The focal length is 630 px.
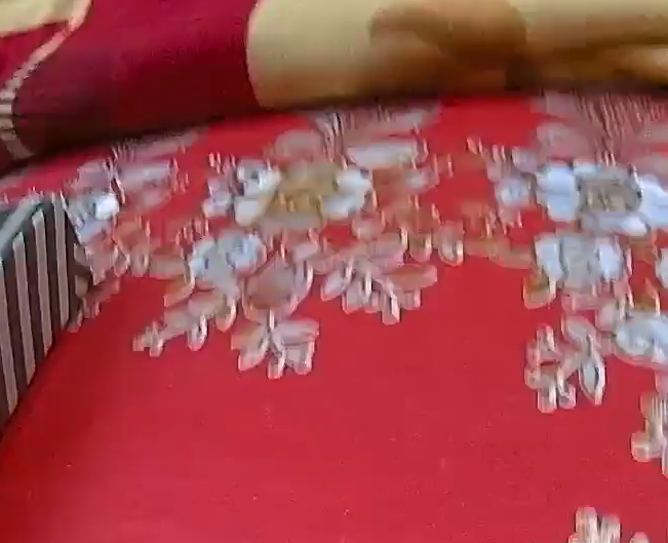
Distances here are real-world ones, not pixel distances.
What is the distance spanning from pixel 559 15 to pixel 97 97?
0.699 ft

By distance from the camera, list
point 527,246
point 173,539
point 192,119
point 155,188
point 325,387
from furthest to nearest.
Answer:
point 192,119 > point 155,188 > point 527,246 > point 325,387 > point 173,539

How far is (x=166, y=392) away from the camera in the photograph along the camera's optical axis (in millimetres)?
166

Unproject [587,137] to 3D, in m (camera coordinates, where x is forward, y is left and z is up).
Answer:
(0.239, -0.097, 0.059)

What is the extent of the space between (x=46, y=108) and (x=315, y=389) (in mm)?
238

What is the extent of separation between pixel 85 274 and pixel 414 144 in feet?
0.433

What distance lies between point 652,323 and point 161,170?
0.211 m

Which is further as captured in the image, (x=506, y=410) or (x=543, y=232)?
(x=543, y=232)

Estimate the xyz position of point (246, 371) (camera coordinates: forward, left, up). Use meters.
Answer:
(0.166, 0.023, -0.025)

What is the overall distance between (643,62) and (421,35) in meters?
0.100

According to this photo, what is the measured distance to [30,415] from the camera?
0.568 ft

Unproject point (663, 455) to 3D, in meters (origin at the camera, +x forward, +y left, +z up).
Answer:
(0.122, -0.072, -0.038)

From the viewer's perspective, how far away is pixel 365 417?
0.479 feet

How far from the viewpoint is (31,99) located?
0.301 metres

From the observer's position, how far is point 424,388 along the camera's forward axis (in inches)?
5.88

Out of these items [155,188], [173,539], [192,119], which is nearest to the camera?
[173,539]

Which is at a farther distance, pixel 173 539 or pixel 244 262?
pixel 244 262

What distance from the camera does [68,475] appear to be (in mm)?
151

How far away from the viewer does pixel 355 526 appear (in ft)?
0.405

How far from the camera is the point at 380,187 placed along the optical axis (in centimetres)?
22.7

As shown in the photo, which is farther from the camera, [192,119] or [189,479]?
[192,119]

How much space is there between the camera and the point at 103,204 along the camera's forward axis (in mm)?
265

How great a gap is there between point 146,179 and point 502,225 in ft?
0.523
